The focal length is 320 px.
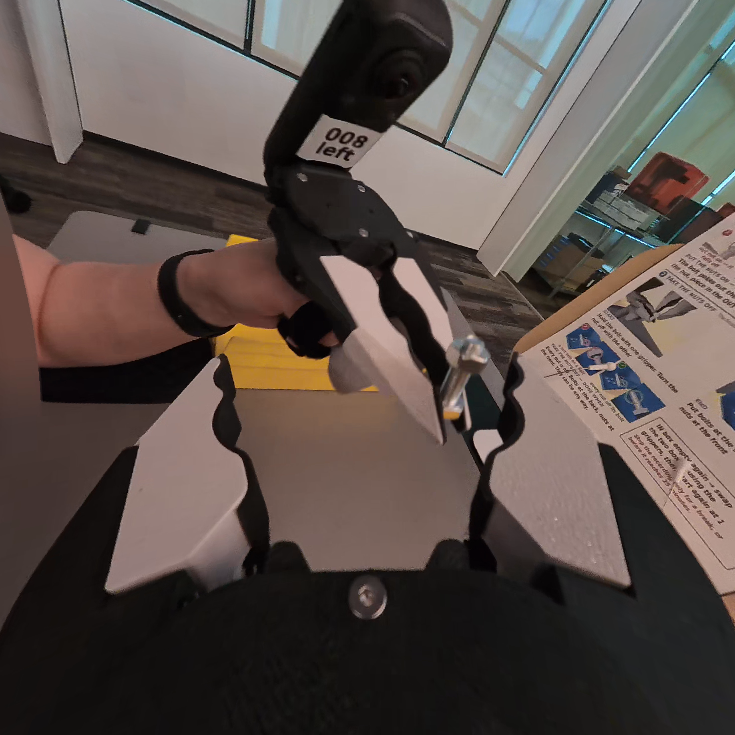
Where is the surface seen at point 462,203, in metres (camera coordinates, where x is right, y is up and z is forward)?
(0.913, 1.570, 3.099)

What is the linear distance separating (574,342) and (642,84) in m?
3.505

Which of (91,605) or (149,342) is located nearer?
(91,605)

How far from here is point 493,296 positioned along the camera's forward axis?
2.972 metres

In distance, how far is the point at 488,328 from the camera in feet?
8.138

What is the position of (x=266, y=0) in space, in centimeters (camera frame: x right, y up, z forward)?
(-58.7, 213.7, 192.2)

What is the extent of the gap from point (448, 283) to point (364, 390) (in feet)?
8.271

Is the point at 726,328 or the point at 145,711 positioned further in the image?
the point at 726,328

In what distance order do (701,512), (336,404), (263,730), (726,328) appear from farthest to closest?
1. (336,404)
2. (726,328)
3. (701,512)
4. (263,730)

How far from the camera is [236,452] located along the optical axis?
0.274 feet

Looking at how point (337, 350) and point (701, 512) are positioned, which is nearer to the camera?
point (337, 350)

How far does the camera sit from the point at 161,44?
6.217 ft

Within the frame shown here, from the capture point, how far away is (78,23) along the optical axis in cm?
177.2

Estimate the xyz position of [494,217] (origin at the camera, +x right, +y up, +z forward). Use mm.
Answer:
(1294, 1533, 3292)

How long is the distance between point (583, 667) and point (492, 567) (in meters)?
0.386

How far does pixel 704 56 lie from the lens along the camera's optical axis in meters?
2.736

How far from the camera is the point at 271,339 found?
0.359 metres

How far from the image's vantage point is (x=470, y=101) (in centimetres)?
256.5

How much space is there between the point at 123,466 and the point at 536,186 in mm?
3701

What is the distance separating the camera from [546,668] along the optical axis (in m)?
0.042

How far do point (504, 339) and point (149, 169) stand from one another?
2724 millimetres

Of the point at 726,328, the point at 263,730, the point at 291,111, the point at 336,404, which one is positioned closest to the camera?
the point at 263,730

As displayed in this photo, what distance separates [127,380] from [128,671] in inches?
15.18
